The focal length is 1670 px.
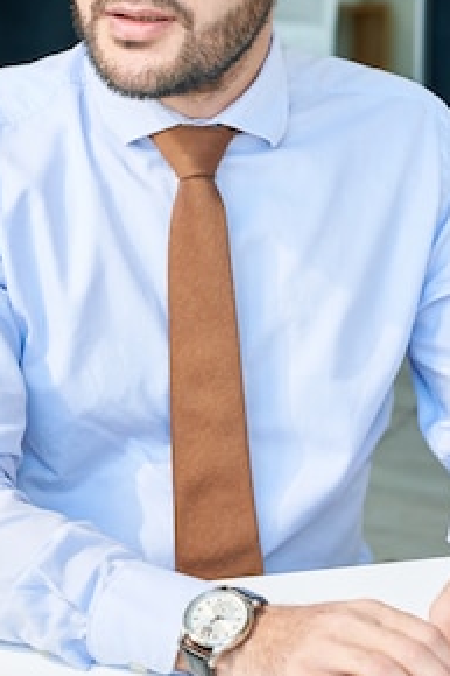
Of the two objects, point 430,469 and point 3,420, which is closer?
point 3,420

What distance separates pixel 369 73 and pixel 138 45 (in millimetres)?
252

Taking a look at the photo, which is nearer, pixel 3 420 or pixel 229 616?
pixel 229 616

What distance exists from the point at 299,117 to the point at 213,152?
0.35ft

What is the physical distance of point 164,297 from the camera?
1400 mm

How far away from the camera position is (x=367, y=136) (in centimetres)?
149

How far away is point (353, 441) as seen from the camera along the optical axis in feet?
4.83

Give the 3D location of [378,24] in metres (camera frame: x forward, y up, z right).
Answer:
(6.85, 1.28, 0.63)

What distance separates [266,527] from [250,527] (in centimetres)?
6

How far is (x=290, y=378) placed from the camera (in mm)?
1442

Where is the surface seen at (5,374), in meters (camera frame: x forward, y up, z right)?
(1.33, -0.03, -0.17)

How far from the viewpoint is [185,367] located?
4.51 feet

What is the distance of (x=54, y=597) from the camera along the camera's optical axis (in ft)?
3.55

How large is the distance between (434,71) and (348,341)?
3783mm

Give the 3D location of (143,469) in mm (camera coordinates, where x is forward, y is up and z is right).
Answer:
(1418, -112, -69)

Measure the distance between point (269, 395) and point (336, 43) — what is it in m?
5.54

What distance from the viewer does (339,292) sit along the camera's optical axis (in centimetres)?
145

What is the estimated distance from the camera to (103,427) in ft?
4.62

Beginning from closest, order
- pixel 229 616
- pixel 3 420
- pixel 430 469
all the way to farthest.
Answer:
pixel 229 616
pixel 3 420
pixel 430 469

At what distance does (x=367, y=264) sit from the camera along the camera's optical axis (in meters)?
1.47

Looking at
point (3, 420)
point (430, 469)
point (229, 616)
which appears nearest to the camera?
point (229, 616)

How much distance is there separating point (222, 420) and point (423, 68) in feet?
12.6

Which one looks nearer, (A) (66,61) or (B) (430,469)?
(A) (66,61)
